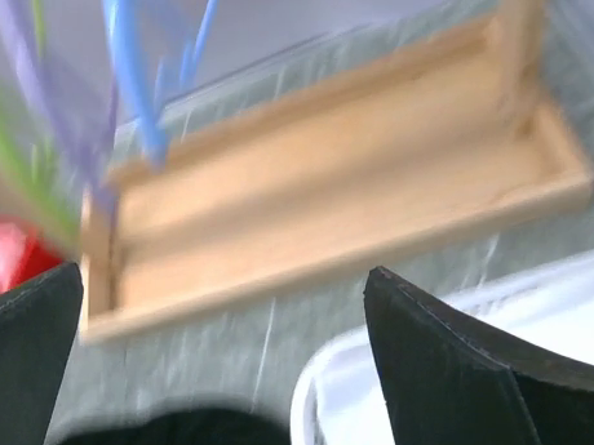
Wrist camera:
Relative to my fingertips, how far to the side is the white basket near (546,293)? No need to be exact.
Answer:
right by 25cm
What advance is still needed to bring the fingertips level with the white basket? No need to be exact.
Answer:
roughly 13cm
